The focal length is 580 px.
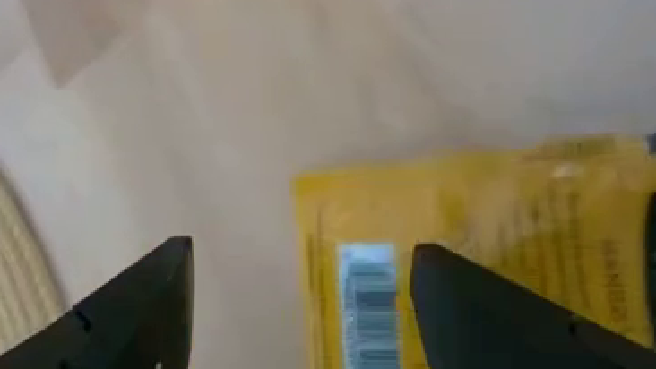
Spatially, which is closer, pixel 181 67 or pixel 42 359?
pixel 42 359

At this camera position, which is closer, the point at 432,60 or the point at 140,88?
the point at 432,60

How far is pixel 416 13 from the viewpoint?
13.0 centimetres

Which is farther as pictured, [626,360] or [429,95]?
[429,95]

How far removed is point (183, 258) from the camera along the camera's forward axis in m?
0.095

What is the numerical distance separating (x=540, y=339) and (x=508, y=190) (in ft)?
0.168

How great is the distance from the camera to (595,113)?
0.117 m

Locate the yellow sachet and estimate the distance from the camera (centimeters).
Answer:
(536, 235), 11.8 centimeters

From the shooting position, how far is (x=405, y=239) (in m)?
0.127

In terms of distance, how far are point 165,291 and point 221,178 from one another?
2.57 inches

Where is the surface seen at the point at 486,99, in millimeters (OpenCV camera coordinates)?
(32, -18, 124)

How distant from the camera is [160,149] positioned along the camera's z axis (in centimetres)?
15.0

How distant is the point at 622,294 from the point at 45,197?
0.146m

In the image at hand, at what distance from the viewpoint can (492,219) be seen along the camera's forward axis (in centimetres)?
12.1

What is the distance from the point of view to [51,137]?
16.4 centimetres

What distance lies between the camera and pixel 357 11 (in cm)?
13.5

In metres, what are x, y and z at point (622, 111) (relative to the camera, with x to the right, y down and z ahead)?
(0.055, -0.014, 0.116)

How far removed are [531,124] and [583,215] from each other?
2.0 cm
